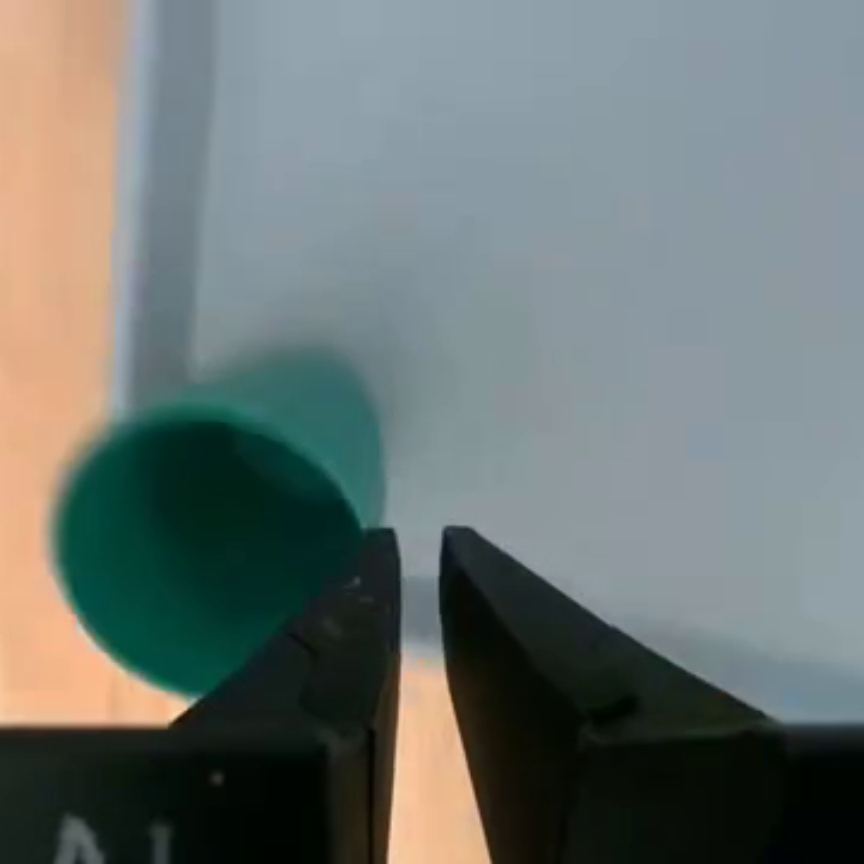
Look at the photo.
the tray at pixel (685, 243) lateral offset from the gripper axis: right 8.5 centimeters
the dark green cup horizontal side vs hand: left
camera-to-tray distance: 21.9 centimeters
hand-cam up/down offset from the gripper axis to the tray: up 3.3 centimeters
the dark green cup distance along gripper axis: 11.2 centimeters
